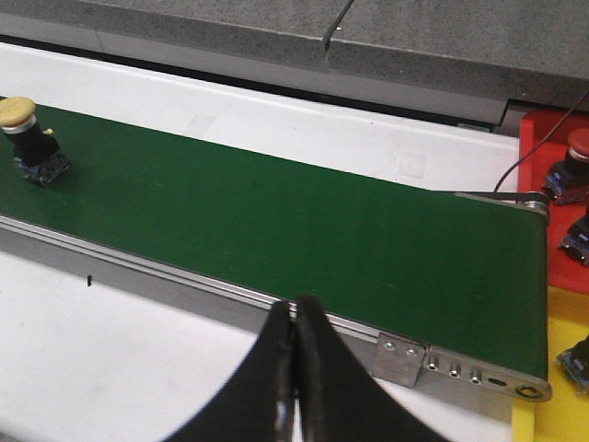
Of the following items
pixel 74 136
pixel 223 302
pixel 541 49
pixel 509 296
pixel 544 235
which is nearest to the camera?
pixel 509 296

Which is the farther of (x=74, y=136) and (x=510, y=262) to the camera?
(x=74, y=136)

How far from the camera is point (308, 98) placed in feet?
2.069

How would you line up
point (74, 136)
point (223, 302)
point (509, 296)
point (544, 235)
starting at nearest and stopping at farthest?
point (509, 296) < point (544, 235) < point (223, 302) < point (74, 136)

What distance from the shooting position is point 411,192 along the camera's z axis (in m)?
0.411

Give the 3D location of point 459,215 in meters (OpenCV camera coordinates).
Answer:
(0.145, 0.004, 0.392)

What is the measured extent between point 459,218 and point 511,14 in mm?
335

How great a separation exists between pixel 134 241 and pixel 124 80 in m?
0.376

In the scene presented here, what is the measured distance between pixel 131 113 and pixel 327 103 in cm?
26.7

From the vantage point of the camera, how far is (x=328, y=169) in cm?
43.3

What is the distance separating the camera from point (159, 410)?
358 millimetres

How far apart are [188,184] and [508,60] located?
1.218ft

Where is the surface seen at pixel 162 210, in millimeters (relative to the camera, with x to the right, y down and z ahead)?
(-115, 0, 404)

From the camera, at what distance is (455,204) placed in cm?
40.0

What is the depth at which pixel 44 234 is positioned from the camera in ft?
1.313

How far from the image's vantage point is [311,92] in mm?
624

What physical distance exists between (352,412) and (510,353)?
0.288 m

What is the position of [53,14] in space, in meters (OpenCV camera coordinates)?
(-0.345, -0.285, 0.664)

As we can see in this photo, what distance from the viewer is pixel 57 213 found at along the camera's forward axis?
0.405m

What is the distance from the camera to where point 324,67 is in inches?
22.57

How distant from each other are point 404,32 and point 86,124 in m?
0.380

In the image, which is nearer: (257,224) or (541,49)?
(257,224)
